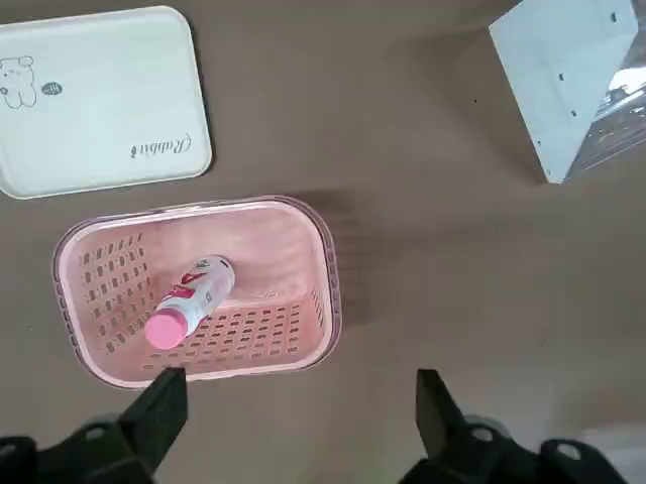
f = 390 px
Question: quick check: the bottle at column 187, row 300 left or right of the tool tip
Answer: left

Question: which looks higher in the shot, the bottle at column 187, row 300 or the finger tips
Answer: the bottle at column 187, row 300

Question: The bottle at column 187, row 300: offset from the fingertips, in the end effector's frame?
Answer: left 14.6 cm, then down 4.2 cm, then forward 26.4 cm

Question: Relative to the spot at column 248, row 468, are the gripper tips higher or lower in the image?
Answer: higher

